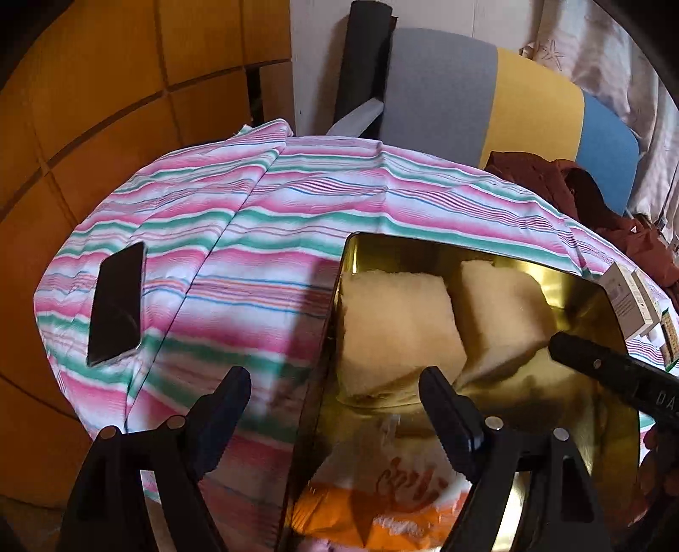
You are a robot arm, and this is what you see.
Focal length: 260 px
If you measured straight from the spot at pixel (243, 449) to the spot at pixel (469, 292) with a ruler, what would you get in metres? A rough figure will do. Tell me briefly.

Just about 0.17 m.

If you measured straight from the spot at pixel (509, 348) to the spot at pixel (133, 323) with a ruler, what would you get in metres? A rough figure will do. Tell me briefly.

Just about 0.29 m.

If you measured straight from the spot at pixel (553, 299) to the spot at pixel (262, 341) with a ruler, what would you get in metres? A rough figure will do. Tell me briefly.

Just about 0.27 m.

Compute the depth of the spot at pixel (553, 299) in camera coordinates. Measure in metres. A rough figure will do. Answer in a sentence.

It's about 0.19 m away.

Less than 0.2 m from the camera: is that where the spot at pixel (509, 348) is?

yep

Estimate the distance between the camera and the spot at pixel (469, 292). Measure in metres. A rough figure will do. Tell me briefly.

Estimated at 0.14 m.

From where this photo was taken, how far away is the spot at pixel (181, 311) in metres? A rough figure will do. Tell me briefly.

0.21 m, roughly.

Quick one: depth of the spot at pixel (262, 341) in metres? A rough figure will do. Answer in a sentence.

It's about 0.19 m away.

